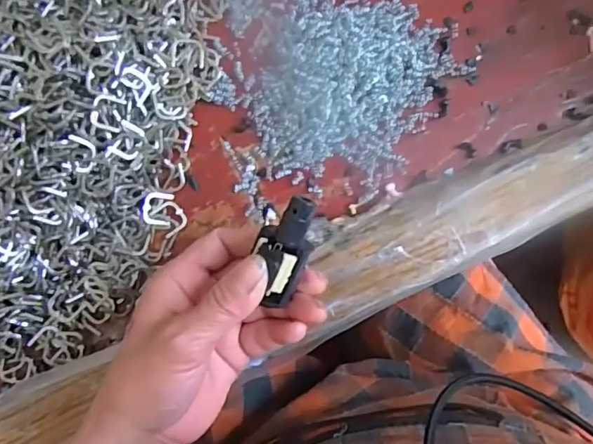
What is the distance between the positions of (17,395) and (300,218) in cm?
20.4

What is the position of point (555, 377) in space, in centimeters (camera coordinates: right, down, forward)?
(18.2, 10.9, 35.1)

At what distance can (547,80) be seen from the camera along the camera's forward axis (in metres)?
0.278

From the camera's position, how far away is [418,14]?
28.4 centimetres

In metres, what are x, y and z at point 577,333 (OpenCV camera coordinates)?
(0.425, 0.168, 0.755)

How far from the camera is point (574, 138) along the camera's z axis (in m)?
0.265

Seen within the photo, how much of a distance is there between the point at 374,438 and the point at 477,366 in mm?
99

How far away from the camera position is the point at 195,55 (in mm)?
292

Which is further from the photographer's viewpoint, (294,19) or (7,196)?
(294,19)

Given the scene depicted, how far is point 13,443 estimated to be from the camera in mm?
289

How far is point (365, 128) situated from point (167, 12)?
5.30 inches

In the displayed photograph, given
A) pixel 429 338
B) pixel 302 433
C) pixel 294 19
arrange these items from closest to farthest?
pixel 294 19, pixel 302 433, pixel 429 338

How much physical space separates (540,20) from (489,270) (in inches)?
7.67

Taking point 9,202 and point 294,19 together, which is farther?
point 294,19

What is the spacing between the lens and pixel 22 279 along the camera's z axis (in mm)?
279

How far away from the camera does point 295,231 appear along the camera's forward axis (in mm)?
228

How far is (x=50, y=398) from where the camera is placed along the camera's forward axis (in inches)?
11.33

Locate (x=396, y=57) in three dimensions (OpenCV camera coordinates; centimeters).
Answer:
(5.6, -9.1, 27.8)

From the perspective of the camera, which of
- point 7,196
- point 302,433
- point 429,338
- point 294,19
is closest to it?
point 7,196

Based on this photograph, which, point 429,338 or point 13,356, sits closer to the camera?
point 13,356

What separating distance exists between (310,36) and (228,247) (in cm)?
12.7

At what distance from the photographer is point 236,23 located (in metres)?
0.294

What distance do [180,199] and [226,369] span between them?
0.106 meters
